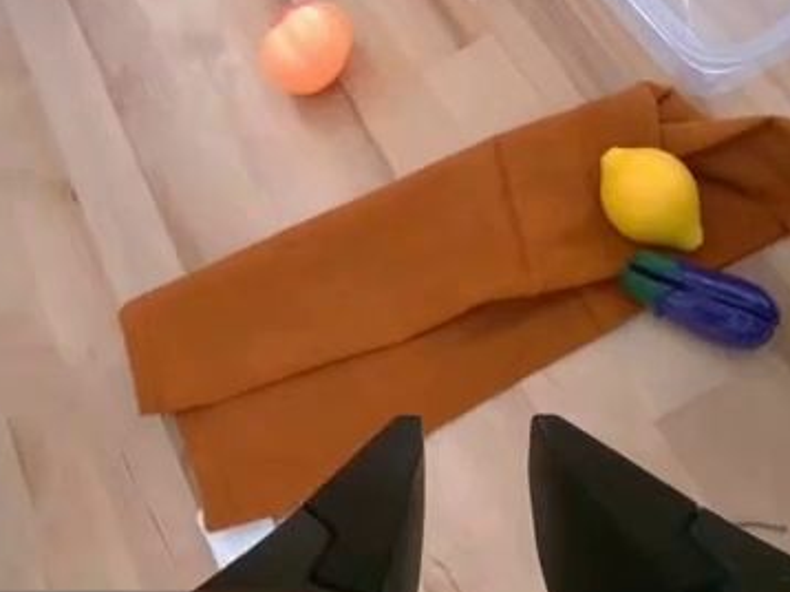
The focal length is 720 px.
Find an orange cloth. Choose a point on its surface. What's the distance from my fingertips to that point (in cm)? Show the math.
Where the fingertips would meet: at (487, 445), depth ≈ 10.9 cm
Orange cloth: at (420, 294), depth ≈ 38.4 cm
Forward = object depth - fingertip depth = 38.4 - 10.9 = 27.5 cm
Right of the fingertips ≈ -0.9 cm
Down from the fingertips ≈ -3.4 cm
Distance = √(forward² + right² + down²) = √(27.5² + (-0.9)² + (-3.4)²) = 27.7 cm
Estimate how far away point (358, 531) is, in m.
0.069
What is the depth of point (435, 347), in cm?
38.0
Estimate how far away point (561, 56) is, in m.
0.416
